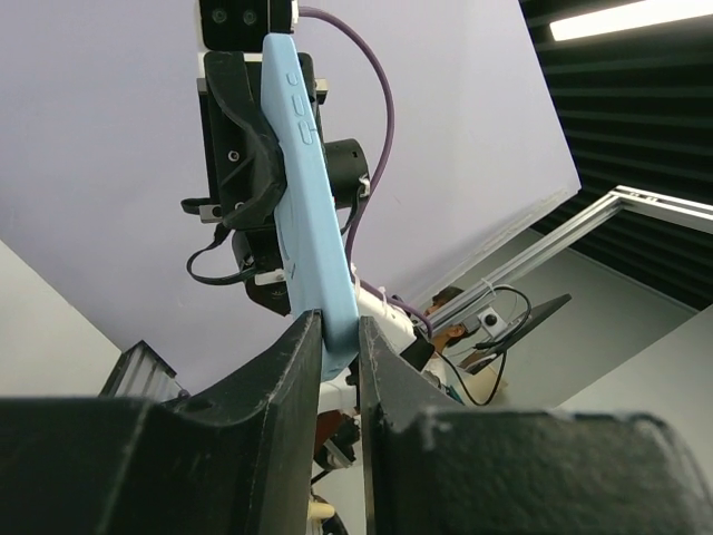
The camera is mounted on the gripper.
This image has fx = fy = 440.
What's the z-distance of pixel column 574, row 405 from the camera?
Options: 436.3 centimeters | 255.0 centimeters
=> 255.0 centimeters
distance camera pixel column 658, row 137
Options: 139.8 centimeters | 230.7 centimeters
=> 230.7 centimeters
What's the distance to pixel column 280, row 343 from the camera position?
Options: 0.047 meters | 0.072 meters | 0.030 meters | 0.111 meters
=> 0.111 meters
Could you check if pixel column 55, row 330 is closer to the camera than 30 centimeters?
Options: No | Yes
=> No
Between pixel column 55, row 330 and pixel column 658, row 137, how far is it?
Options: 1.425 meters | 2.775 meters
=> 2.775 meters
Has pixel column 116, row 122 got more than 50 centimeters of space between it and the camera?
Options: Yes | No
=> Yes
